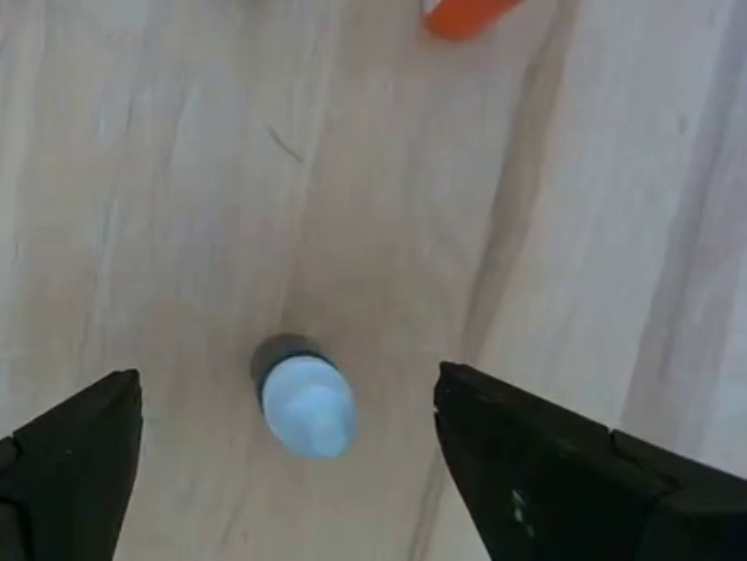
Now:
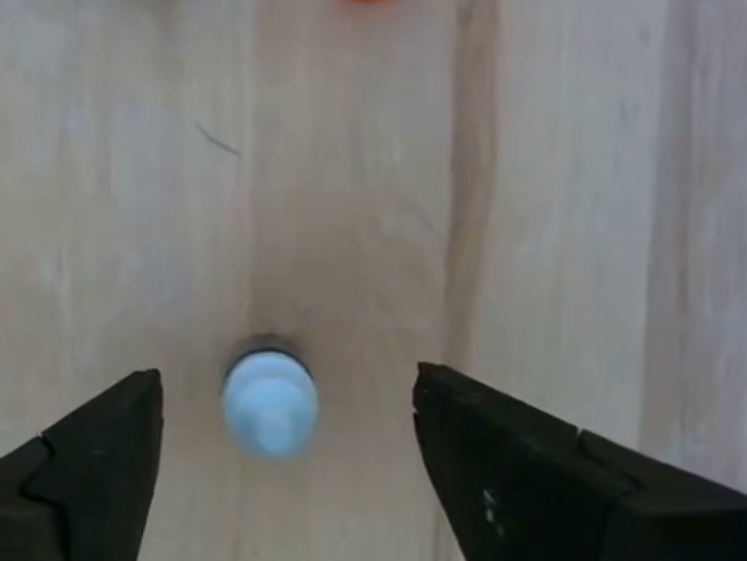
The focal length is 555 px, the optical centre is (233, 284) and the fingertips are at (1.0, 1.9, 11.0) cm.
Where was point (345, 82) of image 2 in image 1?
[412, 112]
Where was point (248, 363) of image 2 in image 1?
[290, 363]
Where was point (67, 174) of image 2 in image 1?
[129, 146]
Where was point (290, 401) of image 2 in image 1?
[338, 408]
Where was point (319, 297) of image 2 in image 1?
[351, 308]
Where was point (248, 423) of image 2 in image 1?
[297, 426]
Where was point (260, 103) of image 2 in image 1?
[329, 116]
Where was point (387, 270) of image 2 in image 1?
[418, 292]
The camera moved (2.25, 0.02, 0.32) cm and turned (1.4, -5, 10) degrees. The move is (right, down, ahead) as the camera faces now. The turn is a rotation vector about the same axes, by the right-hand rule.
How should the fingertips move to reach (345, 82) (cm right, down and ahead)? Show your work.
In image 1: (412, 112)
Lens distortion: small
Without the rotation = (412, 112) rotated by (-1.4, 5, -10) degrees = (433, 88)
Disparity in x = 433 - 345 = 88 px
Pixels from centre = 433 - 233 = 200 px
Depth = (focal length * move right - pixels from centre * move ahead) / disparity = (555 * 2.25 - 200 * 0.32) / 88 = (1248.75 - 64) / 88 = 1184.75 / 88 = 13.5 cm
Right of the camera = (x - centre x) * depth / focal length = (345 - 233) * 13.5 / 555 = 2.7 cm
Down from the camera = (y - centre y) * depth / focal length = (82 - 284) * 13.5 / 555 = -4.9 cm
From the fingertips = (right, down, depth) - fingertips = (2.7, -4.9, 13.5) - (1.0, 1.9, 11.0) = (1.7, -6.8, 2.5) cm
If I closed now, would that point be between the fingertips? no
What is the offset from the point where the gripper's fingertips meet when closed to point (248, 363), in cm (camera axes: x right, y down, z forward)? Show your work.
In image 1: (290, 363)
Lens distortion: small
Without the rotation = (290, 363) rotated by (-1.4, 5, -10) degrees = (354, 362)
Disparity in x = 354 - 248 = 106 px
Pixels from centre = 354 - 233 = 121 px
Depth = (focal length * move right - pixels from centre * move ahead) / disparity = (555 * 2.25 - 121 * 0.32) / 106 = (1248.75 - 38.72) / 106 = 1210.03 / 106 = 11.4 cm
Right of the camera = (x - centre x) * depth / focal length = (248 - 233) * 11.4 / 555 = 0.3 cm
Down from the camera = (y - centre y) * depth / focal length = (363 - 284) * 11.4 / 555 = 1.6 cm
From the fingertips = (right, down, depth) - fingertips = (0.3, 1.6, 11.4) - (1.0, 1.9, 11.0) = (-0.7, -0.3, 0.4) cm
If I closed now, would that point be between the fingertips? maybe
